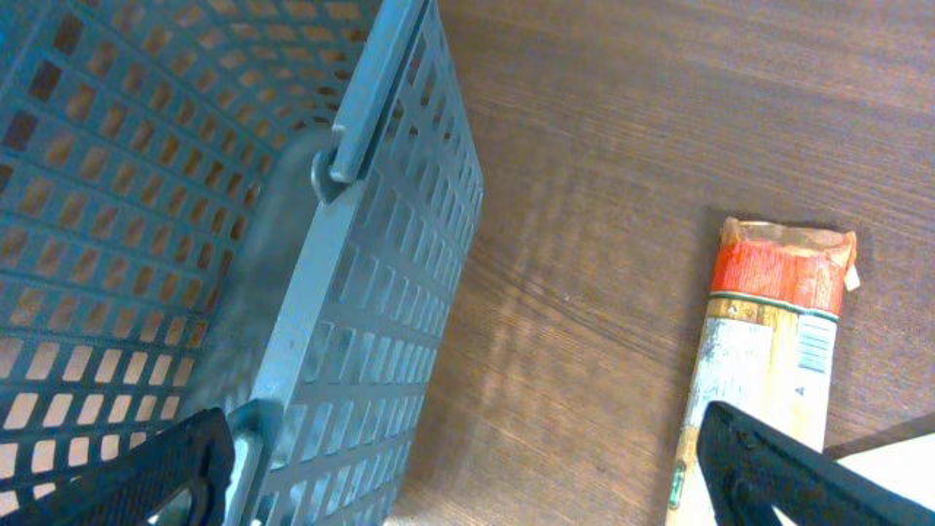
The left/right gap between the gripper fingers and the blue basket located at [176, 190] measures 242 mm left.
Measured along the approach axis, the fingertips are short of the blue basket located at [176, 190] by 305 mm.
